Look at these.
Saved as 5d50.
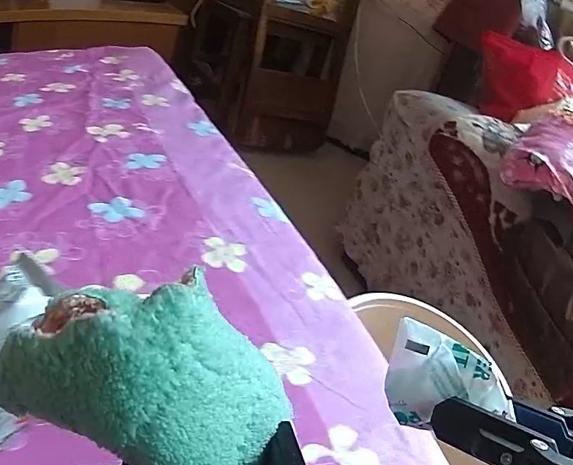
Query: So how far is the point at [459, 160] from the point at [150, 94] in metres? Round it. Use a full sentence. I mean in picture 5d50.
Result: The straight-line distance between the point at [459, 160] and the point at [150, 94] is 0.55 meters.
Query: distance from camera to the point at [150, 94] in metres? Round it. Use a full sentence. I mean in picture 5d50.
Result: The point at [150, 94] sits 0.57 meters from the camera.
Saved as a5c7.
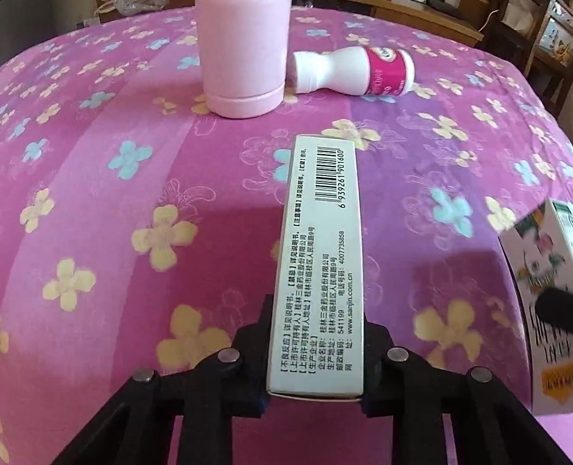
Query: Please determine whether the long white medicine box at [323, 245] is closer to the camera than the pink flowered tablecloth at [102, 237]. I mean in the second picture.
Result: yes
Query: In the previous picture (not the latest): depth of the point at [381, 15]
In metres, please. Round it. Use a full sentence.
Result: As far as I can tell, the point at [381, 15] is 1.53 meters from the camera.
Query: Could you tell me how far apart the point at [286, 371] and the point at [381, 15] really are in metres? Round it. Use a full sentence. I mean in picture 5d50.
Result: In the real scene, the point at [286, 371] and the point at [381, 15] are separated by 1.60 meters, point to point.
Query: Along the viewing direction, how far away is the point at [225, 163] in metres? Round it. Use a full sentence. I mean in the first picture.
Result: The depth at the point at [225, 163] is 0.48 meters.
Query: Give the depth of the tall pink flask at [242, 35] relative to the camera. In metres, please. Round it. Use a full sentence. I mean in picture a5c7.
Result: The tall pink flask at [242, 35] appears at a camera distance of 0.15 meters.
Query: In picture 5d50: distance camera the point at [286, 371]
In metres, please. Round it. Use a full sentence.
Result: From where the picture was taken, the point at [286, 371] is about 0.28 meters away.
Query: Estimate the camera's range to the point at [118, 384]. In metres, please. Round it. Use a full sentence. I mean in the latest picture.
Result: The depth of the point at [118, 384] is 0.11 meters.
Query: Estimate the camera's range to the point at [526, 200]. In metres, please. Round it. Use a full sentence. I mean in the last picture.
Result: Measured from the camera, the point at [526, 200] is 0.19 meters away.
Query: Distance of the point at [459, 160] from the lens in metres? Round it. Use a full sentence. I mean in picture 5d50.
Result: Relative to the camera, the point at [459, 160] sits at a depth of 0.80 meters.
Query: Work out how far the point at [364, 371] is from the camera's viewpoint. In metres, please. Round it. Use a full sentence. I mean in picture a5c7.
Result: The depth at the point at [364, 371] is 0.07 meters.
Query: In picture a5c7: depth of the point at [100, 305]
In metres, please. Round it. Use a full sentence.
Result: The depth at the point at [100, 305] is 0.13 meters.
